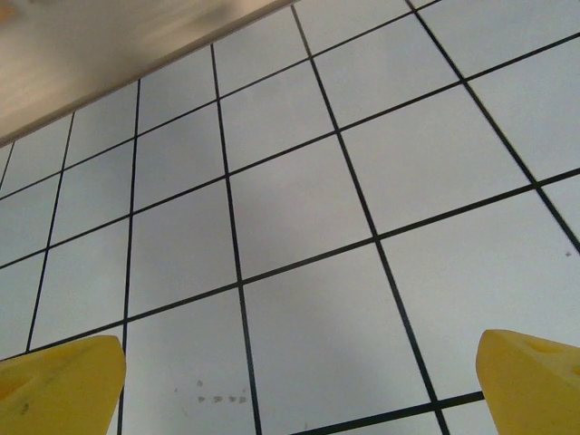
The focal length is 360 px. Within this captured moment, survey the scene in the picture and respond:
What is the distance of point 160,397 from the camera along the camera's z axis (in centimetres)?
23.7

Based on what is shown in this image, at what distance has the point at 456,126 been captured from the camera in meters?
0.252

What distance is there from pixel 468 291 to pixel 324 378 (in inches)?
3.77

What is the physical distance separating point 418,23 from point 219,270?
271 mm

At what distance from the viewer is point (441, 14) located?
0.306m

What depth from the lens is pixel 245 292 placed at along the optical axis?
0.251m

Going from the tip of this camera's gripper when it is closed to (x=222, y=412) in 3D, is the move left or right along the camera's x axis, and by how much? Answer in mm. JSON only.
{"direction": "left", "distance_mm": 43}

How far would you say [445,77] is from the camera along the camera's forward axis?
0.274 meters

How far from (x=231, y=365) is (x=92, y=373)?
0.525 ft

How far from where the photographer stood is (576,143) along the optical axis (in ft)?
0.714

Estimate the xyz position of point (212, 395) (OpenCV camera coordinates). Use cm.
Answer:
(-4.9, 11.0, 22.5)

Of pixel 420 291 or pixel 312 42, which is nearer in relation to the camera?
pixel 420 291

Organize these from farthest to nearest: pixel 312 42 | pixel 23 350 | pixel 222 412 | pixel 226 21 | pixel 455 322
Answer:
pixel 226 21
pixel 312 42
pixel 23 350
pixel 222 412
pixel 455 322

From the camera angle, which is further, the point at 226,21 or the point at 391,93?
the point at 226,21

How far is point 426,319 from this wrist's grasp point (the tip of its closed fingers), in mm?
135

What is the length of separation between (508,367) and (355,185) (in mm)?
189

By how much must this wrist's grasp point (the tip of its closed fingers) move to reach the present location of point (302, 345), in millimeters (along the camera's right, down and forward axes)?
(6, 42, 127)

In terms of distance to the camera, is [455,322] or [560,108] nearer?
[455,322]

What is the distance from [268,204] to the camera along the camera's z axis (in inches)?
10.96

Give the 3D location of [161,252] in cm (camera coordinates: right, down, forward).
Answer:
(-10.5, 2.6, 29.4)

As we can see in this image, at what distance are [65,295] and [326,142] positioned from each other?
26.0cm

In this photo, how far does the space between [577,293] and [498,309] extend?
3.8cm

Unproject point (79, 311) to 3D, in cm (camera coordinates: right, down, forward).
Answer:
(-17.6, 7.5, 29.6)

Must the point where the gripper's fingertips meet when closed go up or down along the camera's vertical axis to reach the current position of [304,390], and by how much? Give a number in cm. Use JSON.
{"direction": "down", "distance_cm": 6.4}

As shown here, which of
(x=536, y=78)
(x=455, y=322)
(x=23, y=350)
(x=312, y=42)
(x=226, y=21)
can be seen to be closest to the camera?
(x=455, y=322)

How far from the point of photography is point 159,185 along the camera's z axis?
1.088 feet

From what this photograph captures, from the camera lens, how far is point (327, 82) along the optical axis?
0.316 meters
